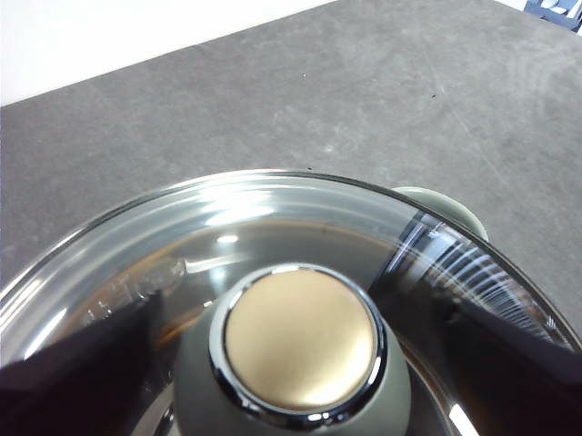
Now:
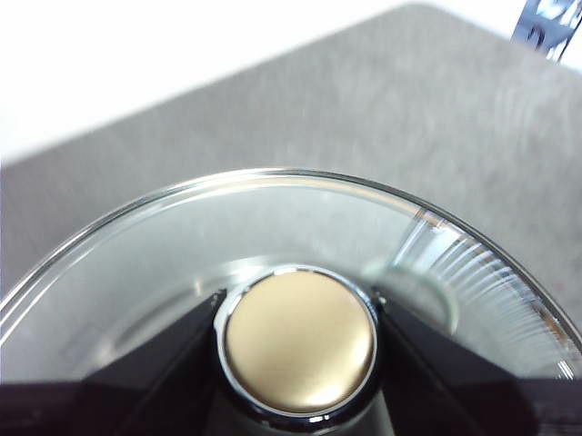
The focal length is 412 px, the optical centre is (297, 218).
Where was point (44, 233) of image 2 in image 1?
[15, 184]
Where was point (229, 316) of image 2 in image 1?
moved
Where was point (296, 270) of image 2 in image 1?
moved
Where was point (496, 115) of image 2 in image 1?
[511, 80]
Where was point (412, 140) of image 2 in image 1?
[421, 101]
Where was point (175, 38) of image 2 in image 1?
out of view
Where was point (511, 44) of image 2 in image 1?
[523, 14]
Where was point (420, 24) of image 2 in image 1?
out of view
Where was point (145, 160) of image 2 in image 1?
[131, 113]
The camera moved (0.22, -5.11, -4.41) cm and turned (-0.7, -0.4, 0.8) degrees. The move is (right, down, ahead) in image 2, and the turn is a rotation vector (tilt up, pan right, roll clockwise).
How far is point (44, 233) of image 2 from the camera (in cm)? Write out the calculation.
Match in image 1: (15, 184)
Lens distortion: small
With the camera's turn undone = (15, 184) rotated by (0.7, 0.4, -0.8) degrees = (18, 183)
Shift in y = 183 − 233 = -50 px
Pixels from centre = 183 − 218 = -35 px
Depth = (focal length × move down − pixels from centre × move ahead) ÷ shift = (412 × (-5.11) − (-35) × (-4.41)) ÷ (-50) = (-2105.32 − 154.35) ÷ (-50) = -2259.67 ÷ (-50) = 45.2 cm
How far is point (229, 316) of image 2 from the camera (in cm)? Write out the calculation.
Match in image 1: it moved, so can't triangulate
Estimated depth ≈ 10.2 cm
